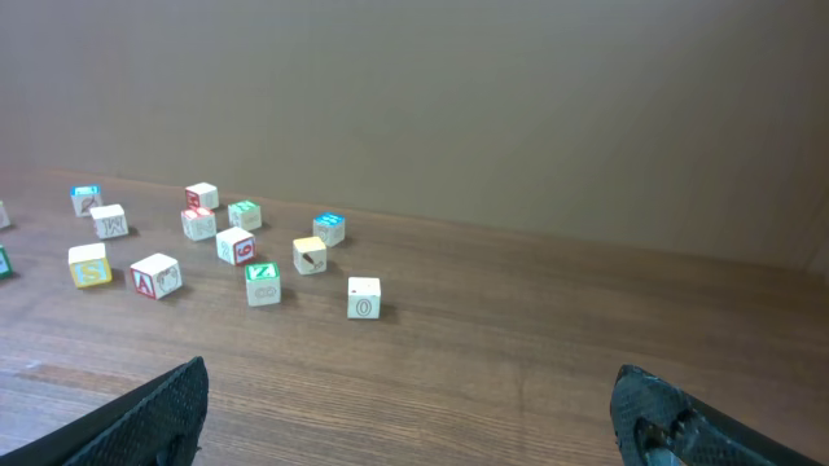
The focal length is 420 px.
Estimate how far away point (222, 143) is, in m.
0.626
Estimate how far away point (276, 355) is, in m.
0.353
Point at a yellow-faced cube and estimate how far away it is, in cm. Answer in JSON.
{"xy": [91, 269], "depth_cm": 40.7}
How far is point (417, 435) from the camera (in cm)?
29.5
